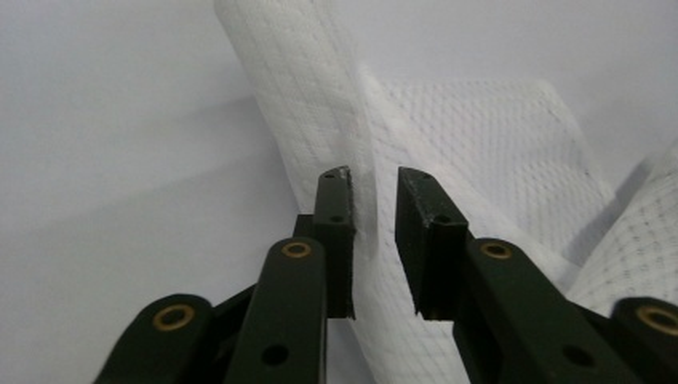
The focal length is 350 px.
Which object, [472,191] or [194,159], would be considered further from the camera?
[472,191]

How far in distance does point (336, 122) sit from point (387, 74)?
0.063 m

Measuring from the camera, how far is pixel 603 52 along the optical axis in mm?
273

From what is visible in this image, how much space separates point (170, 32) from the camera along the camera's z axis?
0.469ft

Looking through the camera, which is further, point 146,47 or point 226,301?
point 146,47

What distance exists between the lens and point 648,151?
0.243 metres

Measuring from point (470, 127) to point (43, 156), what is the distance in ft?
0.603

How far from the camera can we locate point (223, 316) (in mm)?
65

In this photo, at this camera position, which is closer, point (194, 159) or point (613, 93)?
point (194, 159)

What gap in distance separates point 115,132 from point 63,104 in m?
0.019

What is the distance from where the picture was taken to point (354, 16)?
18.4 cm

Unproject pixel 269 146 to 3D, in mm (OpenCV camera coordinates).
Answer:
(-27, -18, 133)

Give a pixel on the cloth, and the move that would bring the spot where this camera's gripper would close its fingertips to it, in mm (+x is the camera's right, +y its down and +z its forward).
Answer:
(320,120), offset (-17, -29, 19)

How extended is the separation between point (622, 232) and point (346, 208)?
0.673 feet

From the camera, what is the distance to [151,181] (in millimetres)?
119

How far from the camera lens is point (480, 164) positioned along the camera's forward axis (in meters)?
0.182

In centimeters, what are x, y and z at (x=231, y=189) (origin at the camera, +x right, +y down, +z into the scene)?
(-4.0, -0.1, 12.8)

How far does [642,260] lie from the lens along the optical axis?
0.200 meters
